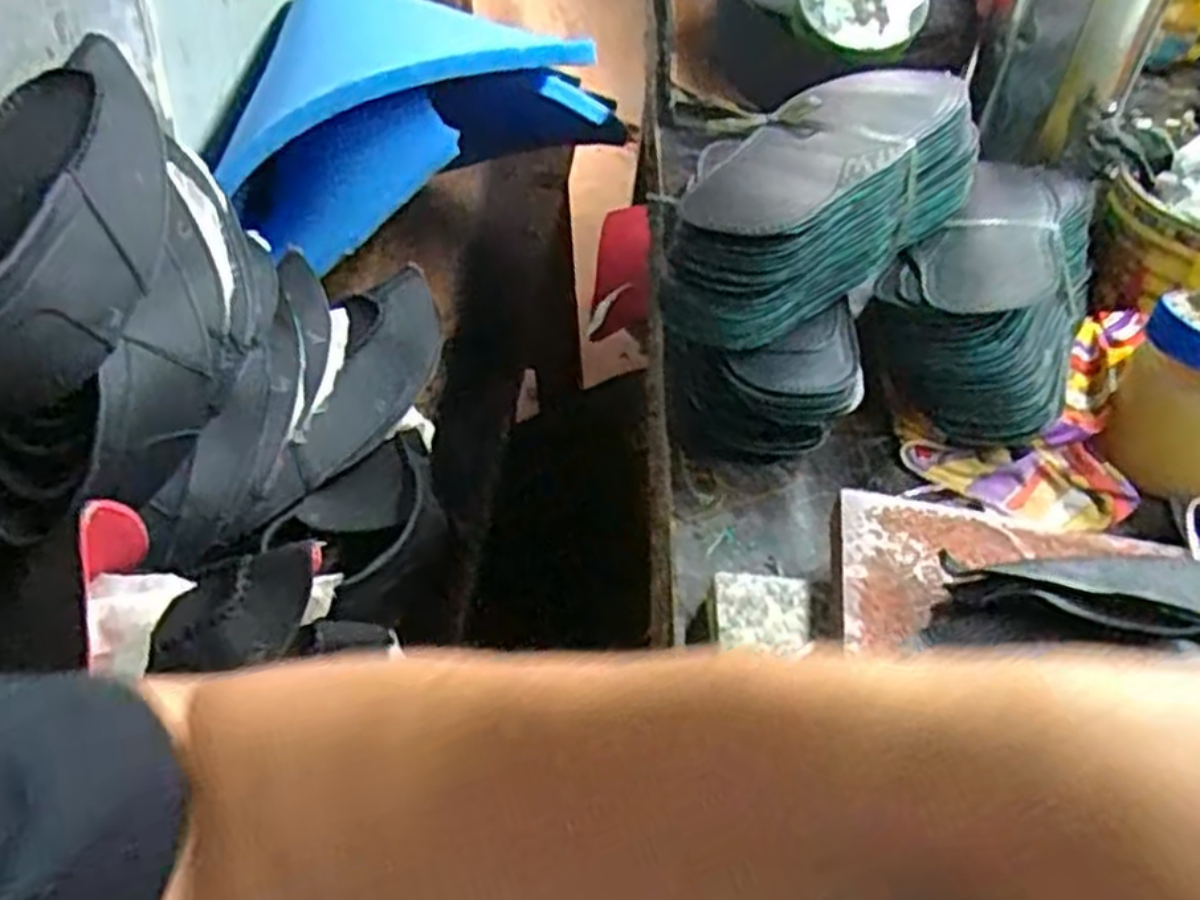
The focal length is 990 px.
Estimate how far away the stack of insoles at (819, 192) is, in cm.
57.8
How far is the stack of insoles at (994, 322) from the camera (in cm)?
61.7
